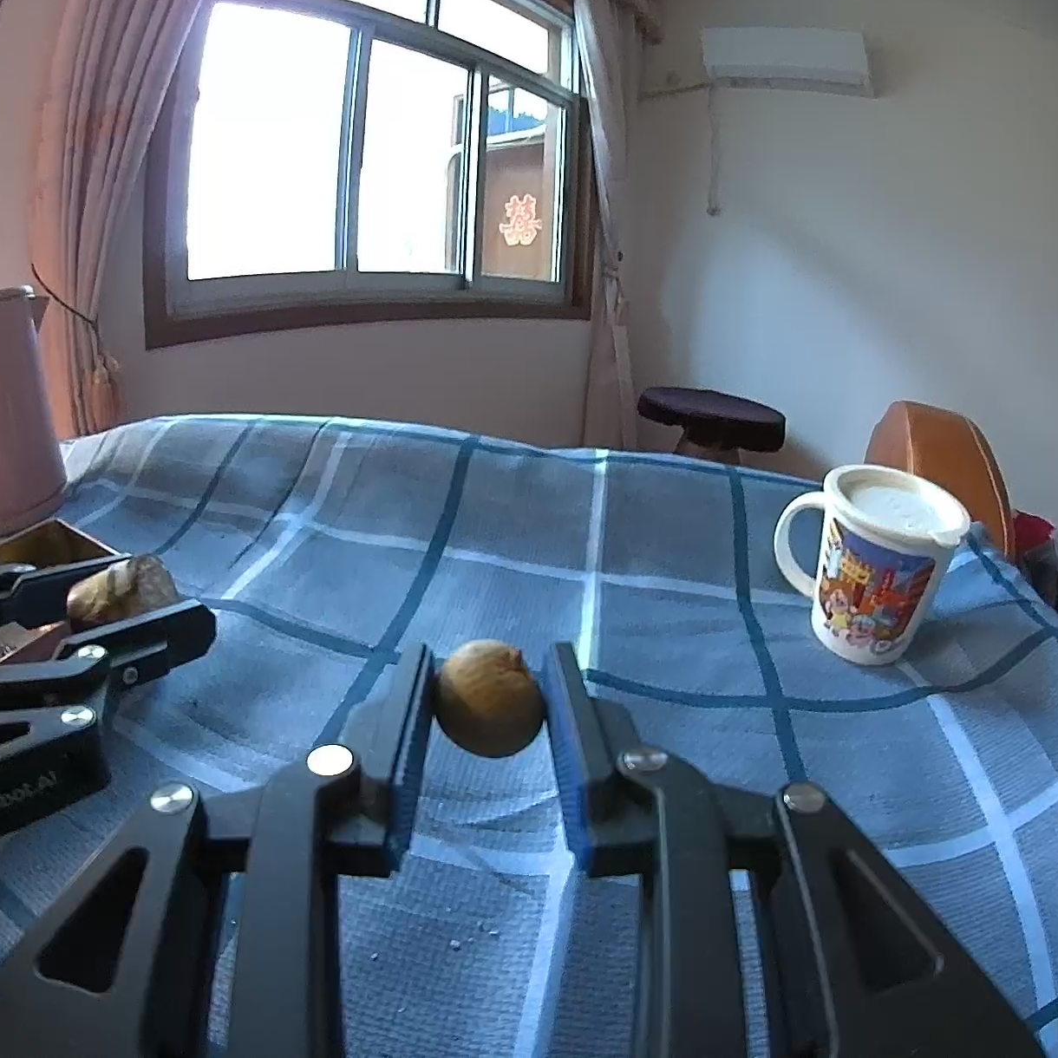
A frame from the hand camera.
> A sideways reach starts at the small round brown fruit near (487, 703) and ends at the printed white mug near (891, 527). Which image direction is that, left or right? Return JSON.
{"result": "right"}
> Suppose someone exchanges the positions of the small round brown fruit near (487, 703) and the printed white mug near (891, 527); where would the printed white mug near (891, 527) sit relative to the small round brown fruit near (487, 703) in the photo, right or left? Return JSON.
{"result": "left"}
> If a gradient fades the image to black at its bottom edge, which of the small round brown fruit near (487, 703) or the printed white mug near (891, 527) would be dimmed more? Return JSON.
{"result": "the small round brown fruit"}
> When rendering a z-buffer whose values increase with distance from the camera, which has the larger value, the printed white mug near (891, 527) or the small round brown fruit near (487, 703)? Return JSON.
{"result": "the printed white mug"}
